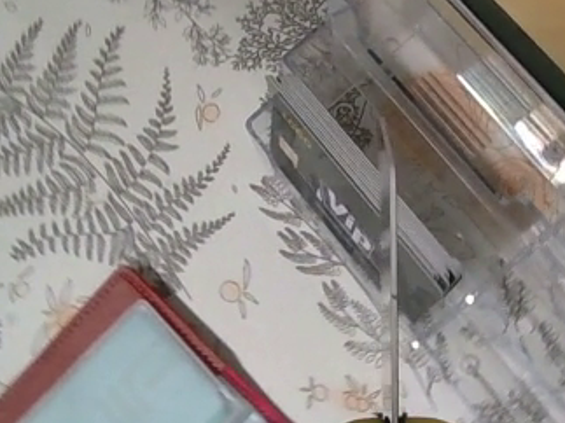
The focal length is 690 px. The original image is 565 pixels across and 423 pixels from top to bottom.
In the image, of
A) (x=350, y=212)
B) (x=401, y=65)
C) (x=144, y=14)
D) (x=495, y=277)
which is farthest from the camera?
(x=144, y=14)

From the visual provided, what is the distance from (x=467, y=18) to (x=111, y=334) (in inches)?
6.99

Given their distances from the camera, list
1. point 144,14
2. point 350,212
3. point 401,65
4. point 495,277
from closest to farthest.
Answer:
point 350,212 → point 495,277 → point 401,65 → point 144,14

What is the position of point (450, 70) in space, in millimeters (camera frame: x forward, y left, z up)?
(264, -67, 56)

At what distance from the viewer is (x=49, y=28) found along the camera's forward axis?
0.310 metres

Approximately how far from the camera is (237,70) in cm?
28.6

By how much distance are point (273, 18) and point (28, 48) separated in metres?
0.108

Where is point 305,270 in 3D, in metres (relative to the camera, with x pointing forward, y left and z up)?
(0.268, -0.010, -0.023)

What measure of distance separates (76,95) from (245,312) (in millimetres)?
118

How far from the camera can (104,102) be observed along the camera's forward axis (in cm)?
29.9

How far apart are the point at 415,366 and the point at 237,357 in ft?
0.225

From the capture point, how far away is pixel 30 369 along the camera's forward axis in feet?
0.931

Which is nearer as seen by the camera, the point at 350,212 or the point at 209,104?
the point at 350,212

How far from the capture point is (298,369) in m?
0.263

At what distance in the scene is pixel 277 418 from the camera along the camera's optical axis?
0.853 ft

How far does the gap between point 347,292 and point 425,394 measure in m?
0.048

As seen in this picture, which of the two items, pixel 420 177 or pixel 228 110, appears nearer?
pixel 420 177

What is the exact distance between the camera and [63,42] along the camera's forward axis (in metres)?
0.308

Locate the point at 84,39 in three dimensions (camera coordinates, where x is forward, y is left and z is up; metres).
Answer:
(0.305, 0.083, 0.074)

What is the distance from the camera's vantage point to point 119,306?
27.6cm

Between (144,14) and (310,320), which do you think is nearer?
(310,320)

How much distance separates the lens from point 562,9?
0.525ft
